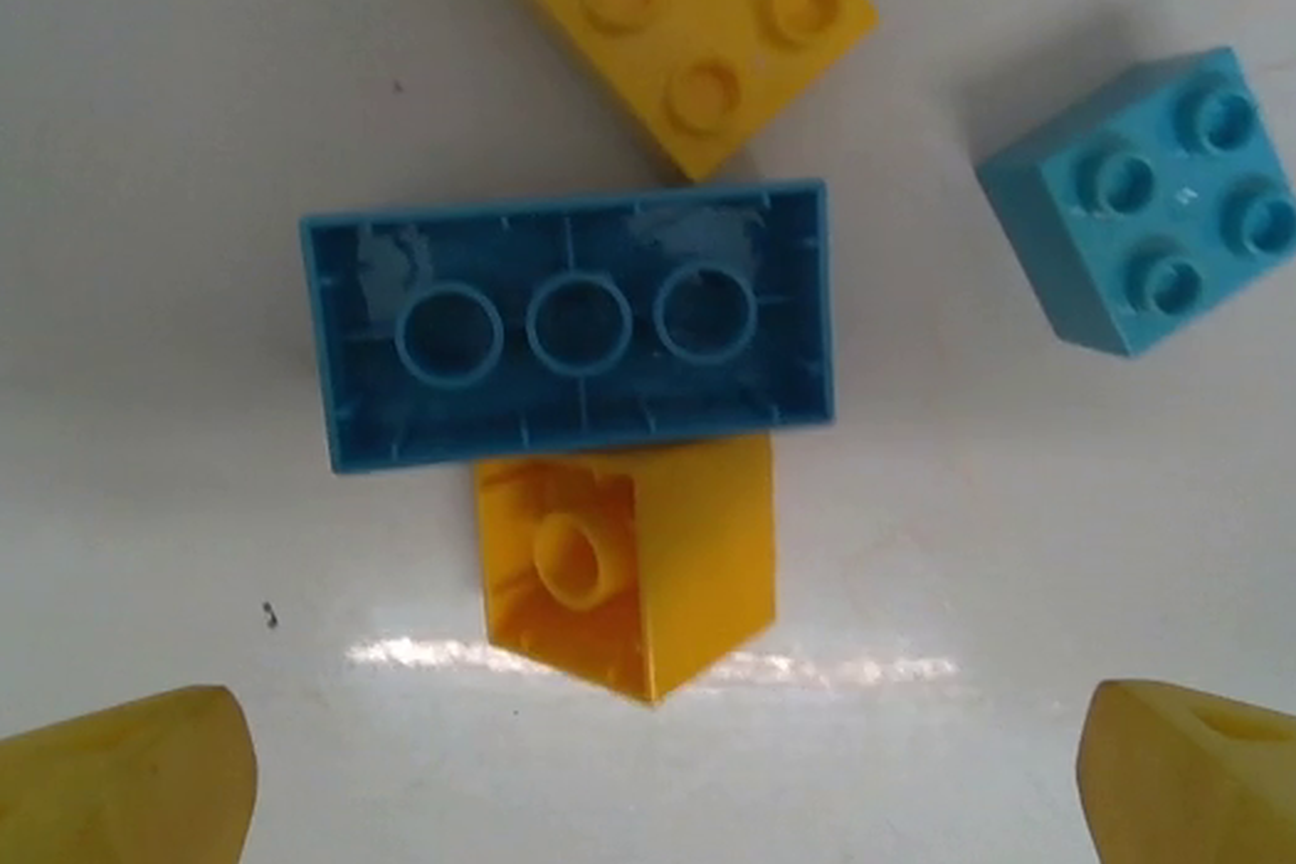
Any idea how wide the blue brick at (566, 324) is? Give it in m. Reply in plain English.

The width of the blue brick at (566, 324) is 0.030 meters.

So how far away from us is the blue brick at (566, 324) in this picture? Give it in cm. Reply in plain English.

From the viewpoint of this photo, the blue brick at (566, 324) is 12.2 centimeters away.

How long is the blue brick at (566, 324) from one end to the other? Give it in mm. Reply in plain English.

Lengthwise, the blue brick at (566, 324) comes in at around 62 millimeters.

